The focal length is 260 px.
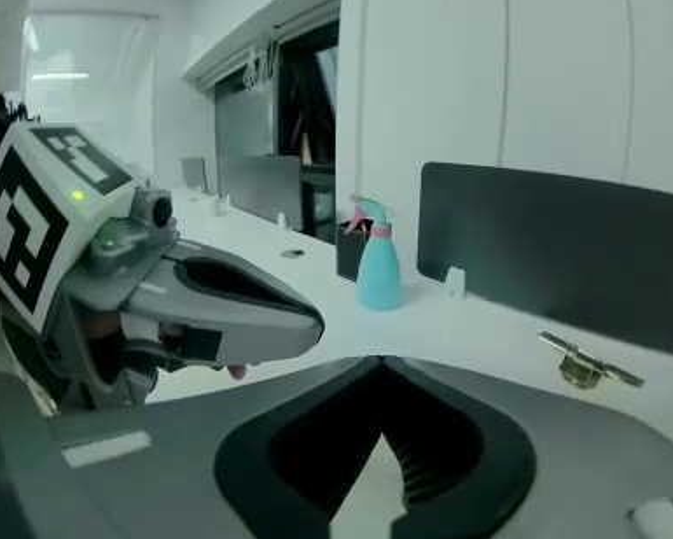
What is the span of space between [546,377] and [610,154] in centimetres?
49.5

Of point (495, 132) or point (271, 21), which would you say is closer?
point (495, 132)

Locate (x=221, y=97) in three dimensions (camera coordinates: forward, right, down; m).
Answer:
(2.053, -1.108, -1.500)

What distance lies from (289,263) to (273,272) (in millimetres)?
54

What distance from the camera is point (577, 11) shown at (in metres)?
0.256

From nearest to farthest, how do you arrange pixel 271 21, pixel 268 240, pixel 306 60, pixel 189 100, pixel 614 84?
pixel 614 84
pixel 268 240
pixel 271 21
pixel 306 60
pixel 189 100

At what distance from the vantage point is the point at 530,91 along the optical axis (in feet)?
1.367

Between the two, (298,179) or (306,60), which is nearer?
(298,179)

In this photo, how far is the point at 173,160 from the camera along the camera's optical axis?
2.146m

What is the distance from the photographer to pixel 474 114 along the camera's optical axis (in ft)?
1.733

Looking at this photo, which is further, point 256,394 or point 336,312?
point 336,312

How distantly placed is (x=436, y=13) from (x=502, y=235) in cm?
64.2

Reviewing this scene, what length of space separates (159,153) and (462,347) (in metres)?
2.680

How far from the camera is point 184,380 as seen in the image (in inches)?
13.13

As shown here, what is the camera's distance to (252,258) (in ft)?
2.268

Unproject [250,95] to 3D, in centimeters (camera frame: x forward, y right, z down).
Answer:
(171.9, -69.0, -126.5)

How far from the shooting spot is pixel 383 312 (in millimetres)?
453

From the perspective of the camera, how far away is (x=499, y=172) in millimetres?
341

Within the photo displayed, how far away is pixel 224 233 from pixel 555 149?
98.8cm

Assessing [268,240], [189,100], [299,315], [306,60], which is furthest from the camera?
[189,100]

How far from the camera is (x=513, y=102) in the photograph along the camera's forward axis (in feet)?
1.491

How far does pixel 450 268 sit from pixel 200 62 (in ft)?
7.250

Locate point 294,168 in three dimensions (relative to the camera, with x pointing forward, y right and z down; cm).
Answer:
(75.9, -13.2, -29.5)
